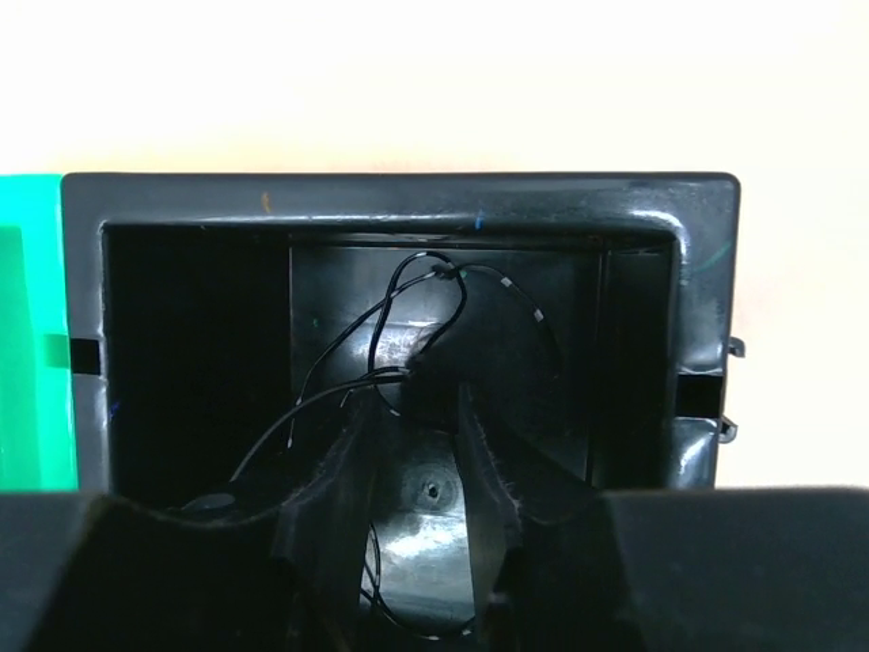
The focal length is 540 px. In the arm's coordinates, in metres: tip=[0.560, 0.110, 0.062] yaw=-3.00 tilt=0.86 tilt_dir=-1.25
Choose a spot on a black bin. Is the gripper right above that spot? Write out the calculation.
Black bin: at (408, 190)
Where the gripper would land: (434, 388)
Error right in the picture ~ 0.013 m (measured in the arm's xy plane; from this camera angle, the point appears left of the landing spot)
Error up in the picture ~ 0.045 m
Picture right, in the arm's axes = (cos(yaw), sin(yaw)) = (cos(-3.00), sin(-3.00)) = (-0.990, -0.141)
Picture up, in the arm's axes = (-sin(yaw), cos(yaw)) = (0.141, -0.990)
Move = error right * picture right + error up * picture up = 0.013 * (-0.990, -0.141) + 0.045 * (0.141, -0.990) = (-0.007, -0.046) m
Target = tip + move = (0.560, 0.110) + (-0.007, -0.046) = (0.553, 0.064) m
Distance to move = sqrt((-0.007)**2 + (-0.046)**2) = 0.047 m
Lined up (within 0.02 m)? 0.047 >= 0.02, so no
